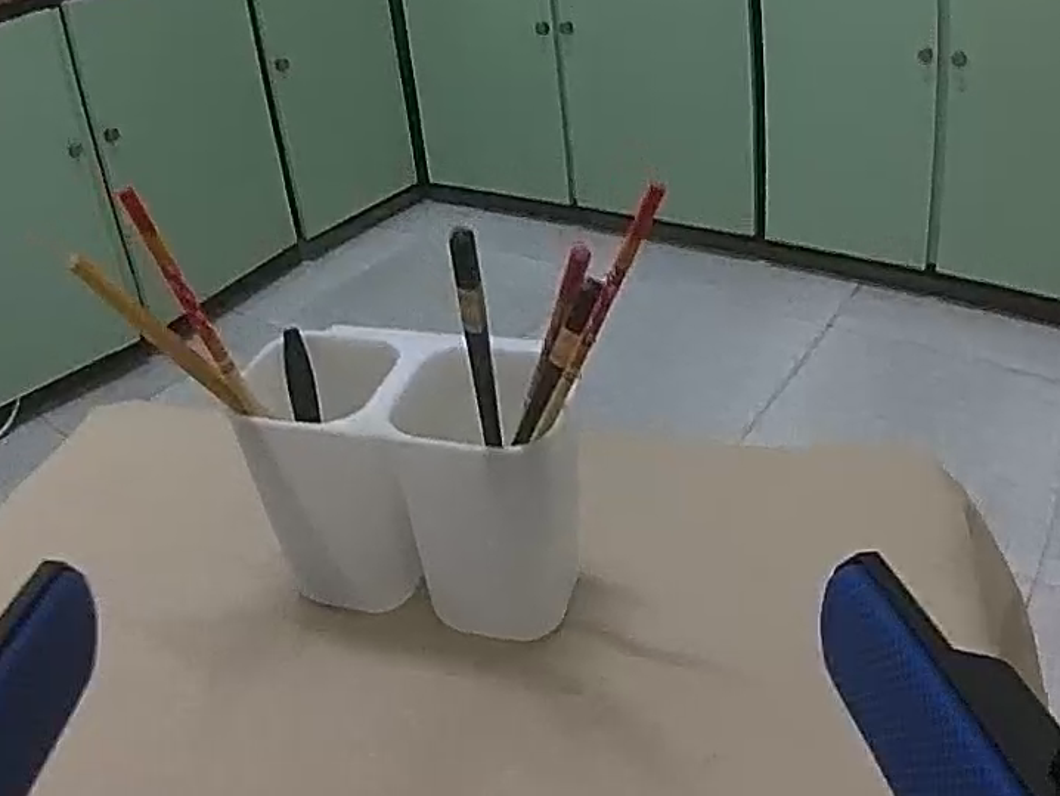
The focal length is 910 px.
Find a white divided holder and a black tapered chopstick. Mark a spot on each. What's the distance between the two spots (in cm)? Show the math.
White divided holder: pixel (495, 522), depth ≈ 36.6 cm
Black tapered chopstick: pixel (297, 355), depth ≈ 43.4 cm
Difference across the image ≈ 11.3 cm
Depth difference = 43.4 - 36.6 = 6.8 cm
Straight-line distance = √(difference across the image² + depth difference²) = √(11.3² + 6.8²) = 13.2 cm
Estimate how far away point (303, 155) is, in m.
2.067
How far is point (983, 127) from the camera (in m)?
1.386
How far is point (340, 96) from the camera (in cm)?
211.7
